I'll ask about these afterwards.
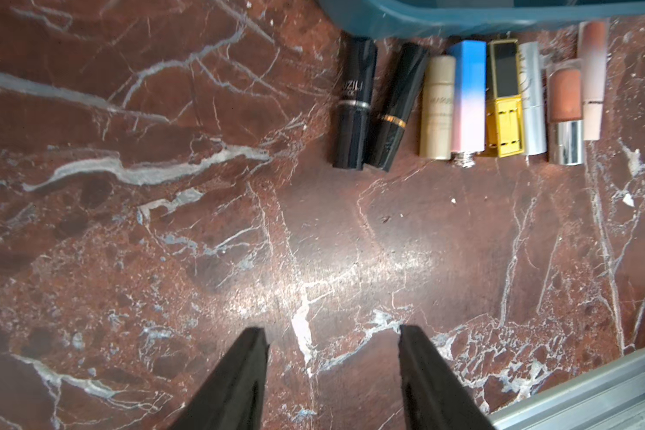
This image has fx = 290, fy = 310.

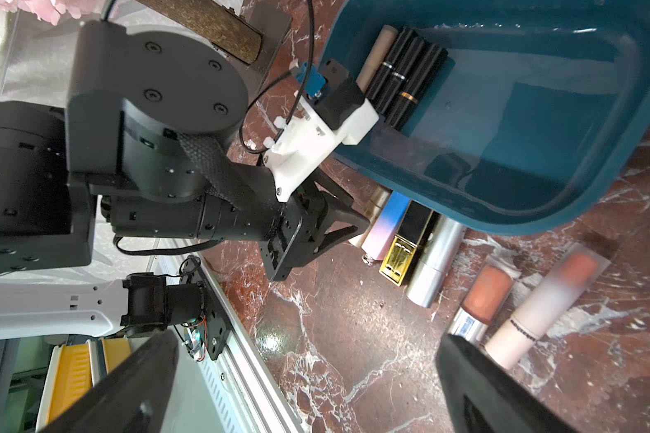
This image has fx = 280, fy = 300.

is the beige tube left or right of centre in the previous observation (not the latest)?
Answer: Right
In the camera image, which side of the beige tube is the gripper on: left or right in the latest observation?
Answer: Left
